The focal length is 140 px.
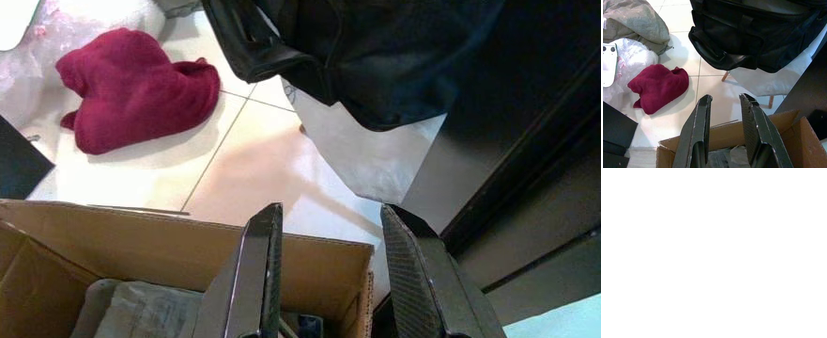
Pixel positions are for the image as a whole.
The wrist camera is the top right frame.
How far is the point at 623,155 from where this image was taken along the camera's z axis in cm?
72.7

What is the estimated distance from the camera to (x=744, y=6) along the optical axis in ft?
1.246

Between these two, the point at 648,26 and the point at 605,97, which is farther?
the point at 648,26

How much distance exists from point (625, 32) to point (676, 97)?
1.704 ft

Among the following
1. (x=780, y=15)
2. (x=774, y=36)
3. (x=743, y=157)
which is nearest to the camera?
(x=780, y=15)

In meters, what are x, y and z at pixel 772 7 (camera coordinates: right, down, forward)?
(0.137, -0.185, 0.353)

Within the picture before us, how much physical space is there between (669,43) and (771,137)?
1307 millimetres

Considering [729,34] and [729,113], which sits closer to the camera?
[729,34]

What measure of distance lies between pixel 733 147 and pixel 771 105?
35.7cm

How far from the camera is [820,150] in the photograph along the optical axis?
35.4 centimetres

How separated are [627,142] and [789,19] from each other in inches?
35.24

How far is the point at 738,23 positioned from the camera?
425 millimetres

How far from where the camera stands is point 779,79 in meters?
0.582

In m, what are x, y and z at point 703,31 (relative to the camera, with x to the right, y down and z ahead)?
(-0.050, -0.191, 0.534)

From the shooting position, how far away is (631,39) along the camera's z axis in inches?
34.91

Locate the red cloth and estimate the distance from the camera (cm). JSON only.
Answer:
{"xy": [659, 85], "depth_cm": 82.7}

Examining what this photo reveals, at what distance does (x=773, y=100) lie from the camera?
2.613 feet

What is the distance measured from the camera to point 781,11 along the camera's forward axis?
34.5cm
